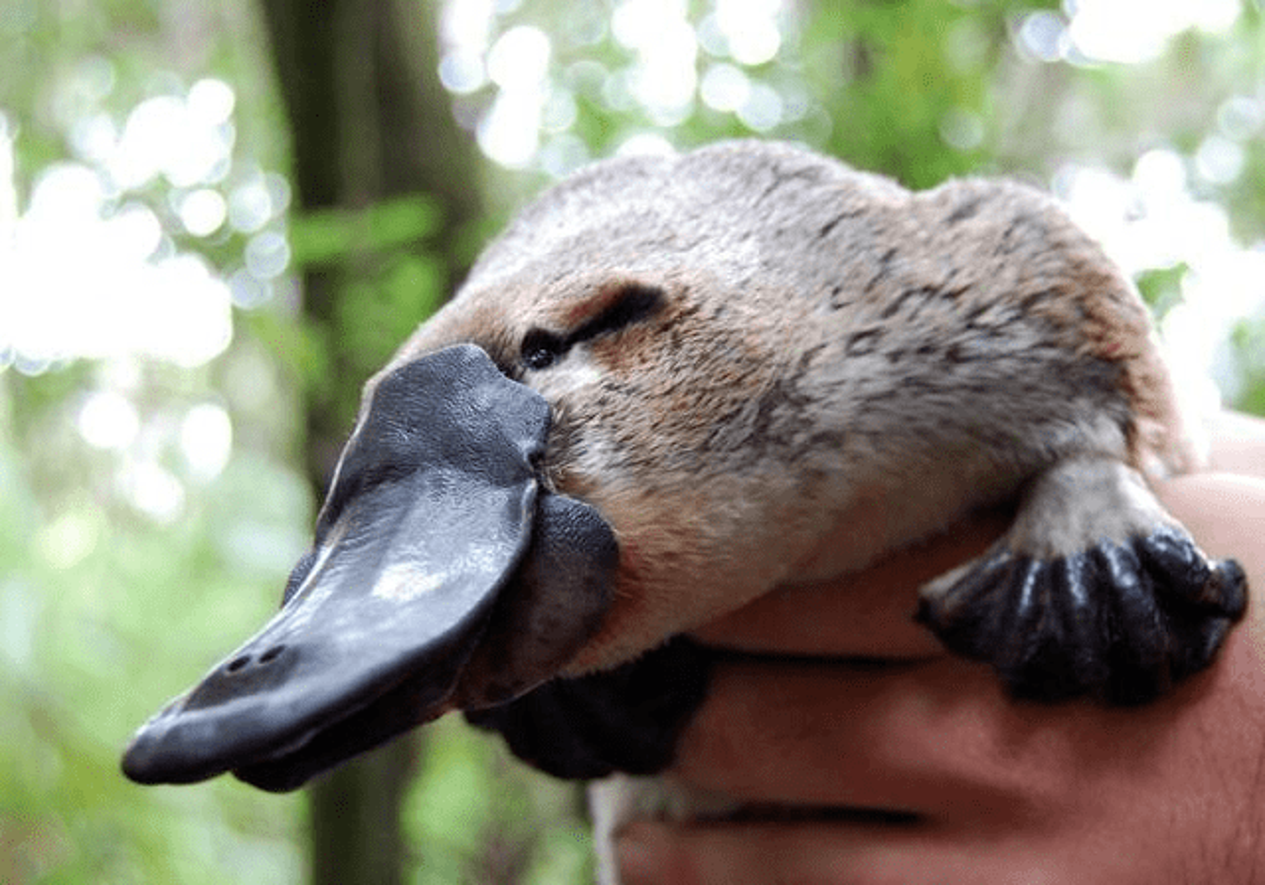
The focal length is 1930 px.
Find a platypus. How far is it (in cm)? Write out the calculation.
Location: (724, 465)
Edge pixels: (139, 733), (1159, 354)
Size in the image = √((1159 − 139)² + (733 − 354)²) = 1088 px
Actual size ≈ 13.0 cm
Depth = focal length × actual size / size in the image = 1930 × 13.0 / 1088 = 23.1 cm
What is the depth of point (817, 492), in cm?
23.7
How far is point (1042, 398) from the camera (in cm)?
24.3
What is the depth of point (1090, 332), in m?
0.245
